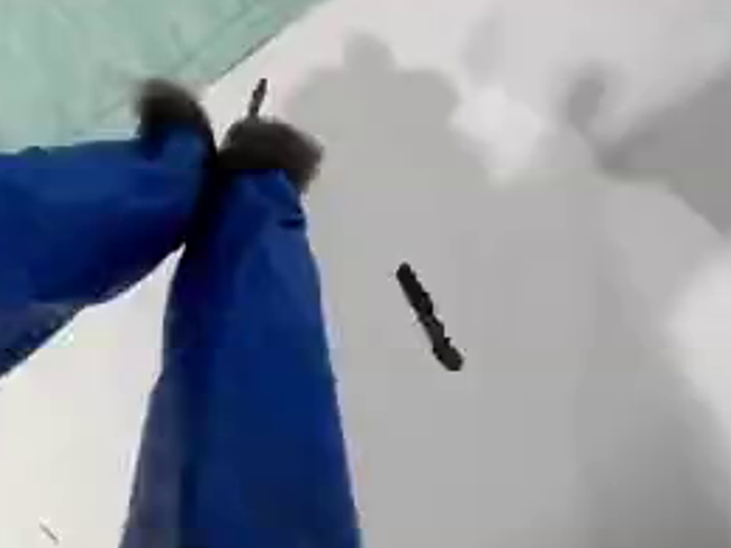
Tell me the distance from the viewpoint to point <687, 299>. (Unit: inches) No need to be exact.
7 in
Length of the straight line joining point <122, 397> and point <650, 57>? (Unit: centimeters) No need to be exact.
9 cm
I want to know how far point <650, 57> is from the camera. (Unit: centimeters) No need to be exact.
16 cm
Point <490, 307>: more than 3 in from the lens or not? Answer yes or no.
yes
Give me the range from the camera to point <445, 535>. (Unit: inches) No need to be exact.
7 in
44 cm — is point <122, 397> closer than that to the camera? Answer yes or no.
yes
